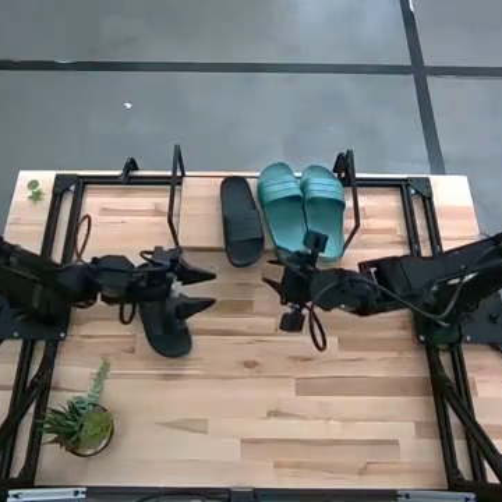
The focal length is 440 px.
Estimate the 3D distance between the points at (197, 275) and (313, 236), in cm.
26.0
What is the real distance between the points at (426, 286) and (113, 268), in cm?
50.2
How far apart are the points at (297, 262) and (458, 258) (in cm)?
25.0
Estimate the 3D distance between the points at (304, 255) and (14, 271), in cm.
48.8
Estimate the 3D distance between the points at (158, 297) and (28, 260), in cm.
23.4
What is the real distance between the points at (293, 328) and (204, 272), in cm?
22.4
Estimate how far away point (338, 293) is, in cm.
63.7
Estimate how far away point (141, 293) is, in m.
0.83
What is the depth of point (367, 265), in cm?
69.6
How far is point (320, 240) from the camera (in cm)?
76.4
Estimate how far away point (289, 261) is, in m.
0.79
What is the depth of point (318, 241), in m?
0.76
